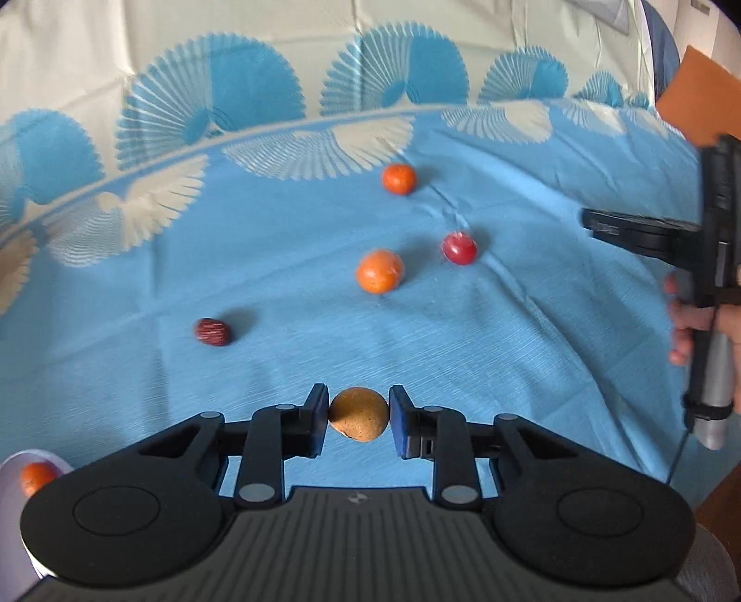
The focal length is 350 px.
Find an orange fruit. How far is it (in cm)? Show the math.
Location: (379, 272)
Endpoints: (358, 282), (401, 261)
Size in pixels = sqrt((401 - 358)^2 + (282 - 261)^2) = 48 px
Physical size ≈ 4.0 cm
Distance from the camera = focal length * physical size / size in pixels = 350 * 4.0 / 48 = 29.2 cm
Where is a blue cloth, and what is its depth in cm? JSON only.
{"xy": [551, 331], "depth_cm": 26.3}
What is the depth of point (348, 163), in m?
0.405
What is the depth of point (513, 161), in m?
0.413
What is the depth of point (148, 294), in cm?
29.4
